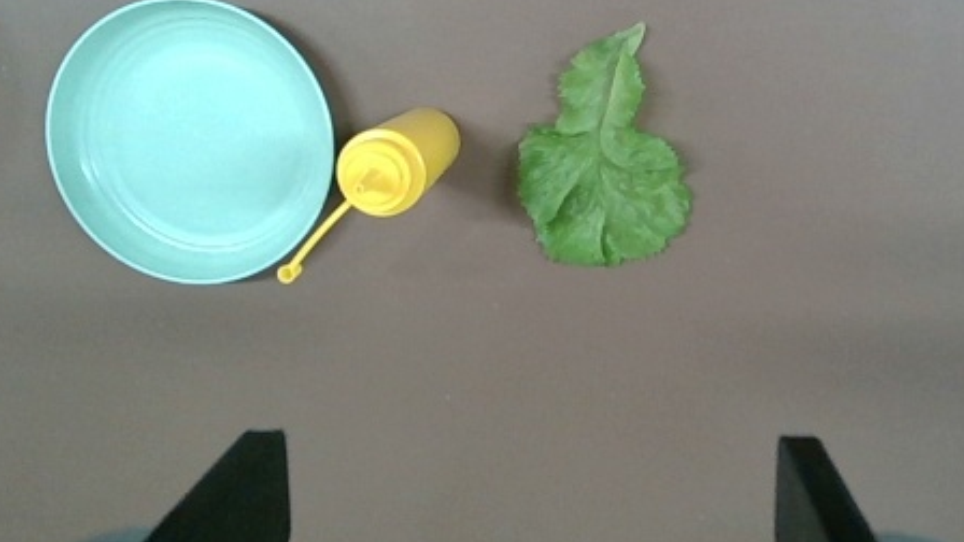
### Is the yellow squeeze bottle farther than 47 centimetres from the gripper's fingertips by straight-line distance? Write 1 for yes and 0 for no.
0

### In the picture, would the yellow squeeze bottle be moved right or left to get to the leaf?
right

